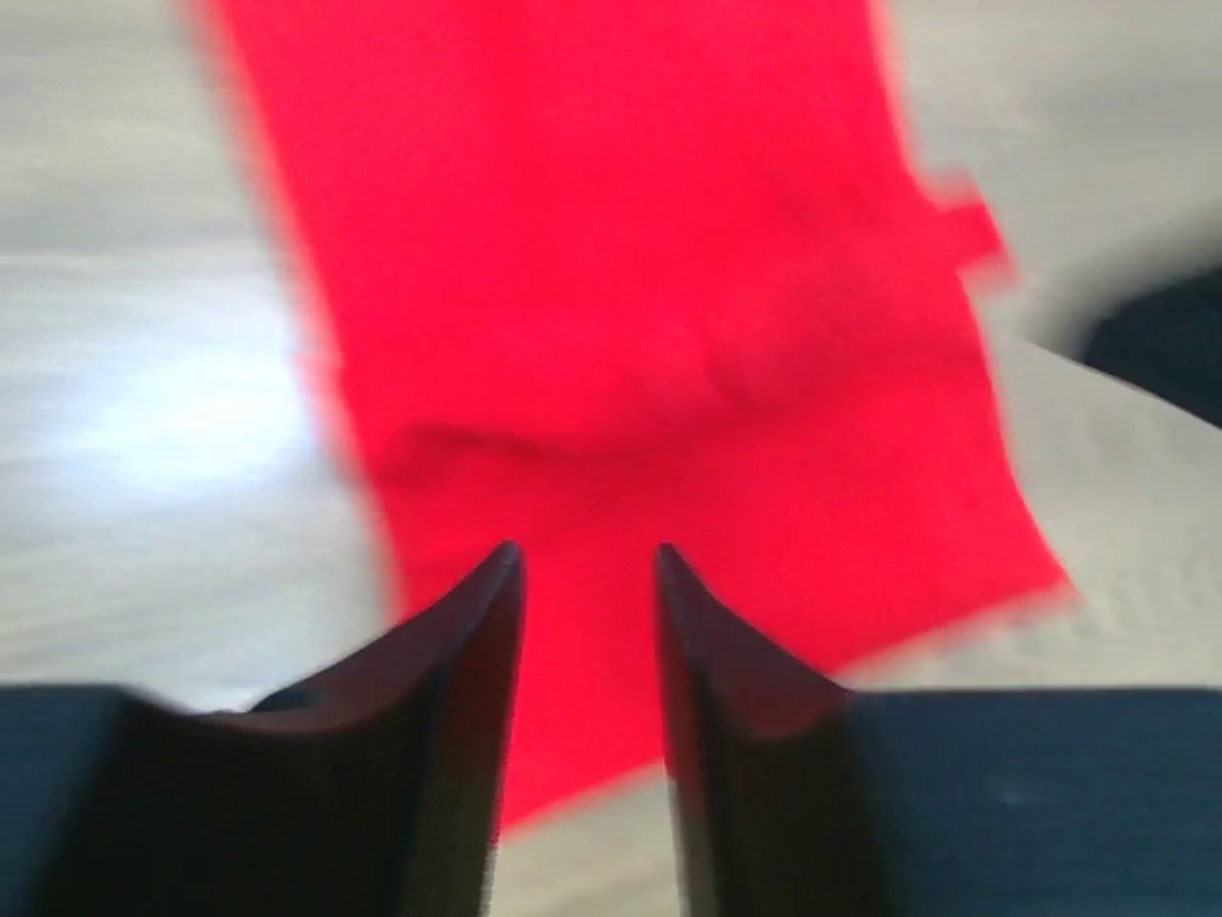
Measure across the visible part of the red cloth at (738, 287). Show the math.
Actual size ~ 25.0 cm
Edge pixels: (346, 416), (981, 208)
Apparent size = sqrt((981 - 346)**2 + (416 - 208)**2) = 668 px
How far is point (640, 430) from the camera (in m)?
0.255
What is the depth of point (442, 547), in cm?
24.9
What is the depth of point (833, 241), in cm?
27.1
